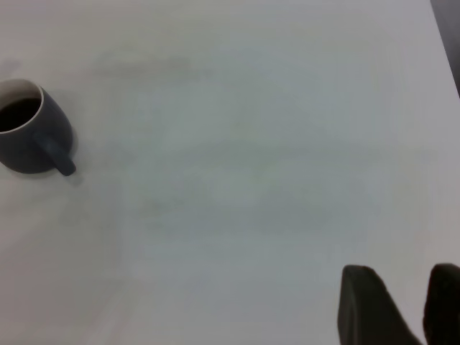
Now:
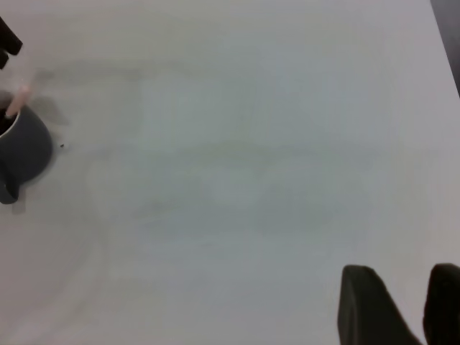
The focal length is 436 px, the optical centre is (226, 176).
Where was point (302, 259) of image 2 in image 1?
[302, 260]
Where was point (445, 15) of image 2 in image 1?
[446, 15]
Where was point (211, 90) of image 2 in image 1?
[211, 91]
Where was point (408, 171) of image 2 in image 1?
[408, 171]
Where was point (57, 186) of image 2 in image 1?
[57, 187]
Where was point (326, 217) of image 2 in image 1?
[326, 217]
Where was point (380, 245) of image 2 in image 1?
[380, 245]
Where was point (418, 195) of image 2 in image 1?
[418, 195]
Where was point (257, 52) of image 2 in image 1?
[257, 52]
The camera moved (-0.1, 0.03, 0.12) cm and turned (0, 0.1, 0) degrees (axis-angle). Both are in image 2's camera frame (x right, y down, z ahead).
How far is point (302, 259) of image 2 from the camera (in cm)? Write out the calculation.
Same point in image 1: (302, 260)
Lens distortion: small
With the camera's turn undone = (302, 260) rotated by (0, -0.1, 0) degrees = (301, 260)
Disparity in x = 301 - 302 = -1 px, too small to triangulate
Estimated depth ≈ 48.4 cm
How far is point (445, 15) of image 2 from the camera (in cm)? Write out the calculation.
Same point in image 1: (446, 15)
Lens distortion: small
With the camera's turn undone = (446, 15) rotated by (0, -0.1, 0) degrees = (445, 15)
Disparity in x = 445 - 445 = 0 px, too small to triangulate
Estimated depth ≈ 102.0 cm
